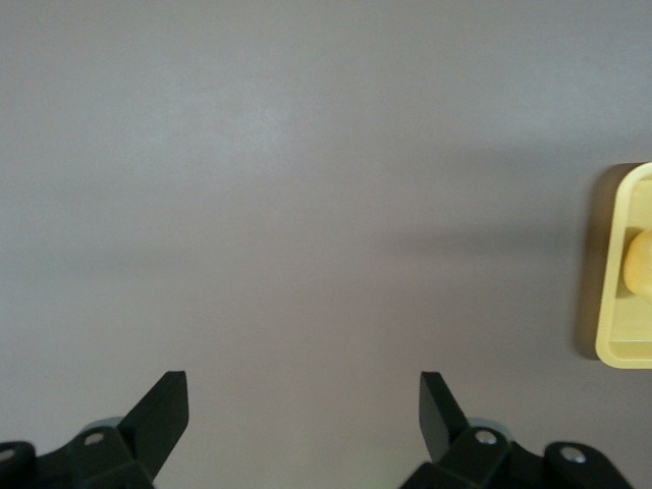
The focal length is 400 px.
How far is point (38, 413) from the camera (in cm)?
66.8
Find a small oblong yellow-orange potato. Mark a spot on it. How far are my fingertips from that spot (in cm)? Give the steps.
Where the fingertips would meet: at (304, 398), depth ≈ 16.4 cm
Small oblong yellow-orange potato: at (637, 269), depth ≈ 46.6 cm
Forward = object depth - fingertip depth = 46.6 - 16.4 = 30.2 cm
Right of the fingertips ≈ 37.8 cm
Down from the fingertips ≈ -3.8 cm
Total distance = √(forward² + right² + down²) = √(30.2² + 37.8² + (-3.8)²) = 48.5 cm
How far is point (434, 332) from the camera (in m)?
0.547
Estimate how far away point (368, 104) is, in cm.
48.2
